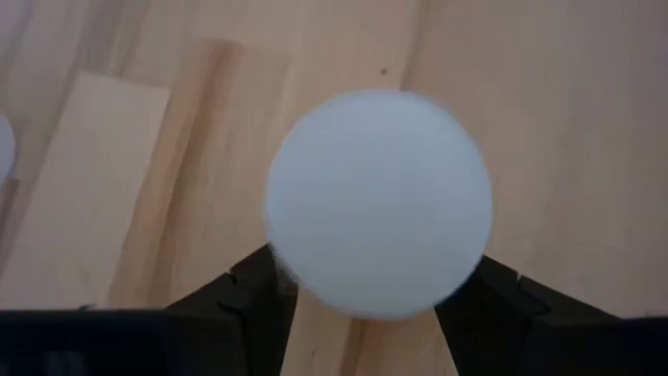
As shown by the wrist cam, the gripper reaches the white cap at (x=379, y=203) in aim by moving up.
